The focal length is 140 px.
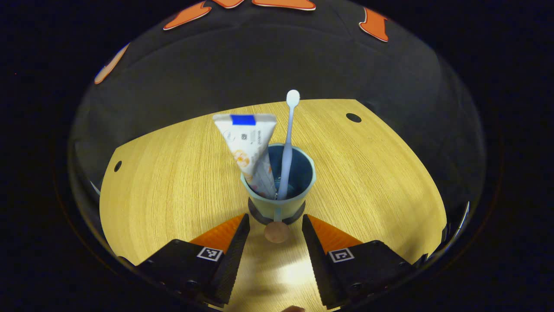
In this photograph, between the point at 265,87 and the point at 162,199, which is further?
the point at 265,87

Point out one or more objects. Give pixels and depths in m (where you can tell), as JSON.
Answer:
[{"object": "table", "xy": [173, 182], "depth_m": 0.255}, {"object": "cup", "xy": [279, 190]}, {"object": "coaster", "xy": [262, 218]}, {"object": "toothpaste", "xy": [250, 151]}, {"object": "toothbrush", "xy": [286, 147]}]

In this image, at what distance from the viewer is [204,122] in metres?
0.38

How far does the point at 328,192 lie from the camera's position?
0.24 m

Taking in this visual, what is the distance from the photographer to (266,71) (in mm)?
316

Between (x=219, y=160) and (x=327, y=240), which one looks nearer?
(x=327, y=240)

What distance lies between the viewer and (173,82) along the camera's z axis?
0.25 m

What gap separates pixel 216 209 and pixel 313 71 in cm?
48.5

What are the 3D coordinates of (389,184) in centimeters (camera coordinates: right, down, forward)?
(26.4, 6.7, 23.6)

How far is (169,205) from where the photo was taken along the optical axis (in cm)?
21.6

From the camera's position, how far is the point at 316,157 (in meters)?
0.29

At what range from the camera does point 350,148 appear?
31.2 cm

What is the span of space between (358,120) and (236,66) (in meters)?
0.42

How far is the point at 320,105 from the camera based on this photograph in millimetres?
436

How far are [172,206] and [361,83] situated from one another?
72.3cm

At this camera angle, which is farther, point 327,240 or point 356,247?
point 327,240

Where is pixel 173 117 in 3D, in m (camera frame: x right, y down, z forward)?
(-0.341, -0.159, 0.349)

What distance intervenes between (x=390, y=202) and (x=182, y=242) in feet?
1.15
